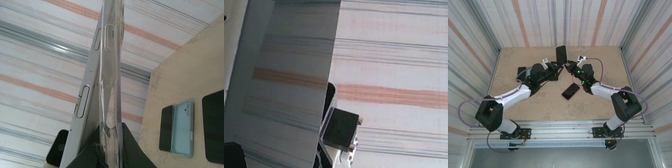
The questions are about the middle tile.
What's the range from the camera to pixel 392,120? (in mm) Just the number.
726

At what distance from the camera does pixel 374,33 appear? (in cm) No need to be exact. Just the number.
76

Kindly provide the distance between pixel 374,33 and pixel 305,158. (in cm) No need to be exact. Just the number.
66

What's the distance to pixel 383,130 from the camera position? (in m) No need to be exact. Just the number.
0.72

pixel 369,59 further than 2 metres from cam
No

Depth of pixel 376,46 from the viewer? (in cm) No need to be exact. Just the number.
76

